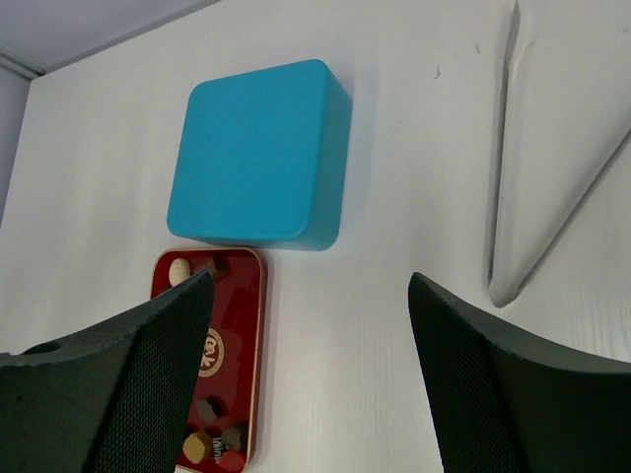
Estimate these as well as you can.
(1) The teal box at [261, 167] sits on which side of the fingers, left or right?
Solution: Left.
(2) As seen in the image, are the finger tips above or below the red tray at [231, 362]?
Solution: Above.
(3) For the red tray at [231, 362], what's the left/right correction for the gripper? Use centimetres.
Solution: Left 9.3 centimetres.
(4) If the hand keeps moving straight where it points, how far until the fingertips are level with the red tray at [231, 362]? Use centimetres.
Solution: 8.5 centimetres.
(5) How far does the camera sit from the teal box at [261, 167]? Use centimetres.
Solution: 38.0 centimetres.
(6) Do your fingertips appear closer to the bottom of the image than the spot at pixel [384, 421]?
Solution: No.
